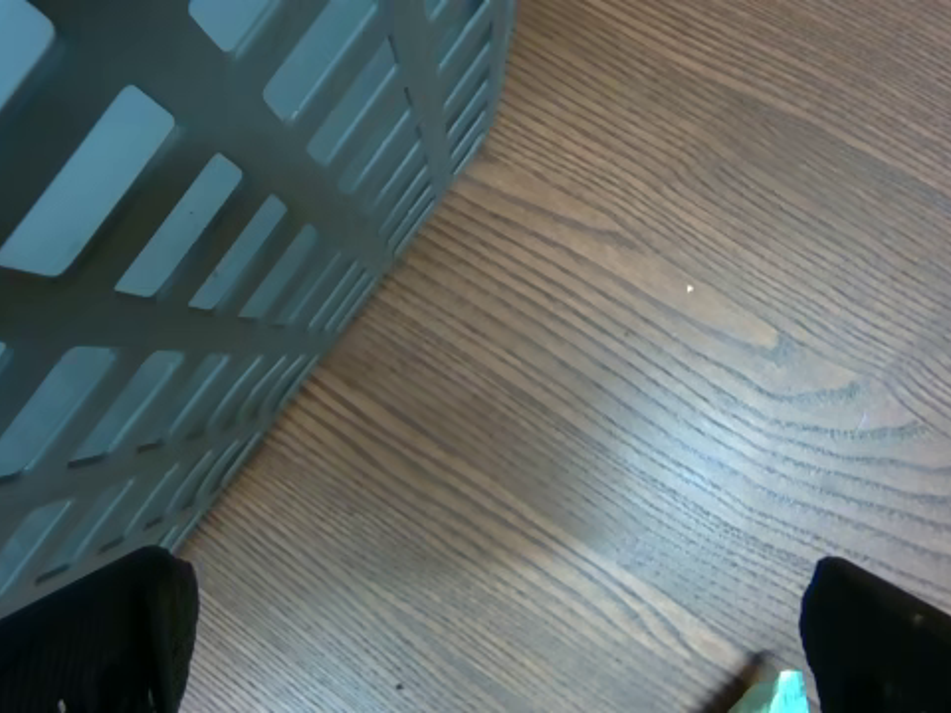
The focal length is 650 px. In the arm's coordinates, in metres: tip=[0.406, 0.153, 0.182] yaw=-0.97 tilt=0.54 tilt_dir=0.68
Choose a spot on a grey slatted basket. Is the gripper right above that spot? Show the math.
Grey slatted basket: pixel (38, 389)
Where the gripper would land: (509, 471)
Gap right in the image ≈ -0.080 m
Gap up in the image ≈ 0.028 m
Image right, in the arm's axes = (cos(yaw), sin(yaw)) = (cos(-0.97), sin(-0.97)) = (0.565, -0.825)
Image up, in the arm's axes = (-sin(yaw), cos(yaw)) = (0.825, 0.565)
Move = gap right × image right + gap up × image up = -0.080 × (0.565, -0.825) + 0.028 × (0.825, 0.565) = (-0.022, 0.082) m
Target = tip + move = (0.406, 0.153) + (-0.022, 0.082) = (0.384, 0.235) m
Distance to move = √((-0.022)² + 0.082²) = 0.085 m
Lined up (within 0.02 m)? 0.085 ≥ 0.02, so no
